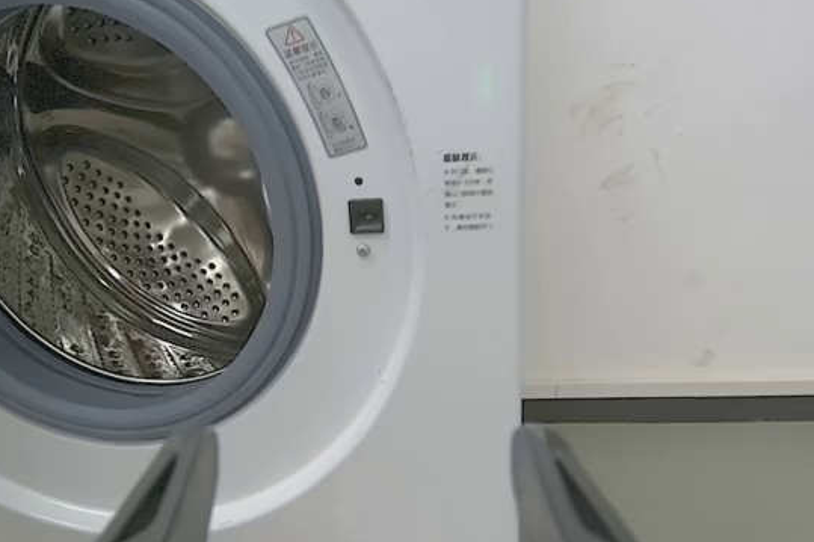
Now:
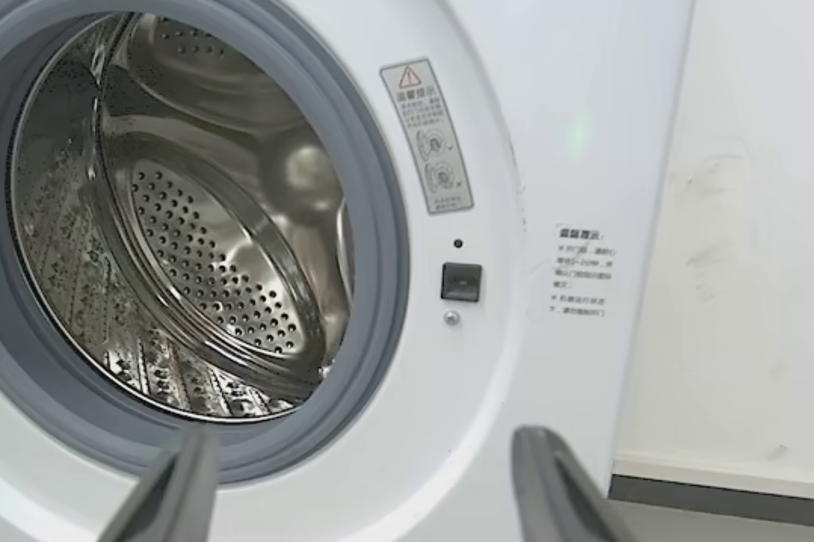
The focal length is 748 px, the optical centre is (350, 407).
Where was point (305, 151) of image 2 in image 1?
[224, 124]
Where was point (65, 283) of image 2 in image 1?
[10, 277]
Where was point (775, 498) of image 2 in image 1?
[708, 402]
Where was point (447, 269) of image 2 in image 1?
[352, 206]
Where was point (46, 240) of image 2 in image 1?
out of view
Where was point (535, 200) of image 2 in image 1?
[418, 132]
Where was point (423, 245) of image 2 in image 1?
[328, 187]
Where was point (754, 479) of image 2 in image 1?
[686, 386]
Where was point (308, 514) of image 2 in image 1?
[263, 450]
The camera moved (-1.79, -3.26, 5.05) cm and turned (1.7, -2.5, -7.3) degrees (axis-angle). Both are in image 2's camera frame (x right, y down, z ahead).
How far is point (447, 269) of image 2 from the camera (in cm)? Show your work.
Same point in image 1: (352, 206)
Lens distortion: small
With the camera's turn undone = (352, 206) rotated by (-1.7, 2.5, 7.3) degrees = (408, 233)
Disparity in x = 408 - 447 = -39 px
Pixels from centre = 408 - 350 = 58 px
Depth = (focal length * move right - pixels from centre * move ahead) / disparity = (748 * (-1.79) - 58 * 5.05) / (-39) = (-1338.92 - 292.9) / (-39) = -1631.82 / (-39) = 41.8 cm
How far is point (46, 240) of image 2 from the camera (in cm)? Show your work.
Same point in image 1: out of view, so can't triangulate
Depth by eye ≈ 78.4 cm
